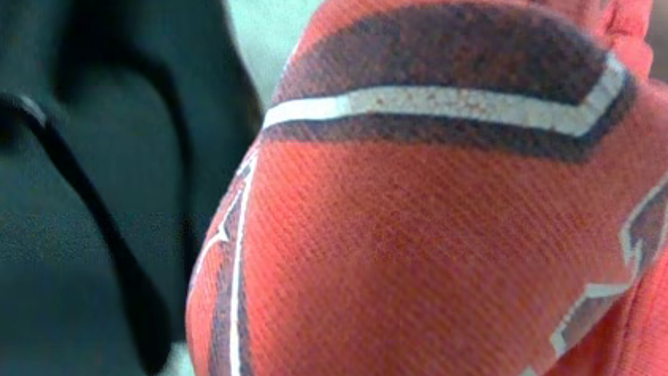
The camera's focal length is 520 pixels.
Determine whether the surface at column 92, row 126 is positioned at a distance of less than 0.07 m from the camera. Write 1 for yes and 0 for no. 0
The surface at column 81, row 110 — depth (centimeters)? 16.0 cm.
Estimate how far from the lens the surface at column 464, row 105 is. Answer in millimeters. 64 mm.
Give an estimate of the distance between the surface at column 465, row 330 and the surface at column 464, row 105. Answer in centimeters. 2.8 cm.
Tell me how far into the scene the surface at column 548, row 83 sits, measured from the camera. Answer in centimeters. 6.4 cm.
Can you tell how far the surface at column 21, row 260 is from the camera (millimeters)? 156 mm.
